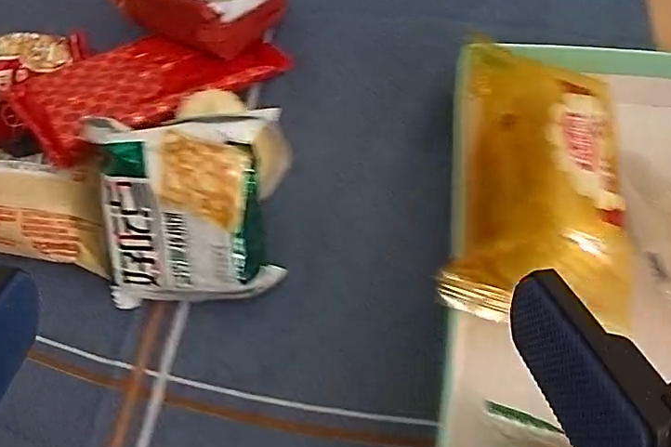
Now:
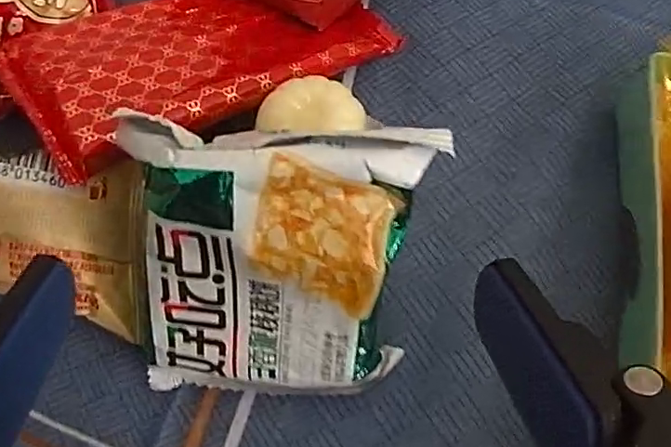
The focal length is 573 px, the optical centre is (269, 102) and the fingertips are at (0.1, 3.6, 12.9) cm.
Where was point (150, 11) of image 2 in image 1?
[111, 58]
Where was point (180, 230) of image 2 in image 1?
[119, 182]
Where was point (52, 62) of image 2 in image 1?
[45, 95]
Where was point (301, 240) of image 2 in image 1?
[189, 181]
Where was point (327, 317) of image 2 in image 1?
[212, 233]
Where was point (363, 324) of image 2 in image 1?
[235, 237]
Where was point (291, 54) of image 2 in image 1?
[207, 78]
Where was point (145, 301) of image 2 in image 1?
[107, 239]
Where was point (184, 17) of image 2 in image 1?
[134, 60]
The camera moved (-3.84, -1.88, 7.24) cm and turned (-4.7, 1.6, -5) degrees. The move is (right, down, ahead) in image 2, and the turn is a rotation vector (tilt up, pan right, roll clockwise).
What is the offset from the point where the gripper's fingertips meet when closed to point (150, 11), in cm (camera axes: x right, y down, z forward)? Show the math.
In image 1: (111, 58)
Lens distortion: small
Without the rotation = (111, 58) rotated by (4.7, -1.6, 5) degrees = (98, -5)
Parallax in x = 98 - 150 = -52 px
Pixels from centre = 98 - 269 = -171 px
Depth = (focal length * move right - pixels from centre * move ahead) / parallax = (573 * (-3.84) - (-171) * 7.24) / (-52) = (-2200.32 - (-1238.04)) / (-52) = -962.28 / (-52) = 18.5 cm
Right of the camera = (x - centre x) * depth / focal length = (150 - 269) * 18.5 / 573 = -3.8 cm
Down from the camera = (y - centre y) * depth / focal length = (11 - 102) * 18.5 / 573 = -2.9 cm
From the fingertips = (right, down, depth) - fingertips = (-3.8, -2.9, 18.5) - (0.1, 3.6, 12.9) = (-3.9, -6.5, 5.6) cm
Between the fingers? no
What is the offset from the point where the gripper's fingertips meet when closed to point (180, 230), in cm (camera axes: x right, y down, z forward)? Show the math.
In image 1: (119, 182)
Lens distortion: small
Without the rotation = (119, 182) rotated by (4.7, -1.6, 5) degrees = (99, 121)
Parallax in y = 121 - 230 = -109 px
Pixels from centre = 121 - 102 = 19 px
Depth = (focal length * move down - pixels from centre * move ahead) / parallax = (573 * (-1.88) - 19 * 7.24) / (-109) = (-1077.24 - 137.56) / (-109) = -1214.8 / (-109) = 11.1 cm
Right of the camera = (x - centre x) * depth / focal length = (180 - 269) * 11.1 / 573 = -1.7 cm
Down from the camera = (y - centre y) * depth / focal length = (230 - 102) * 11.1 / 573 = 2.5 cm
From the fingertips = (right, down, depth) - fingertips = (-1.7, 2.5, 11.1) - (0.1, 3.6, 12.9) = (-1.8, -1.1, -1.8) cm
Between the fingers? maybe
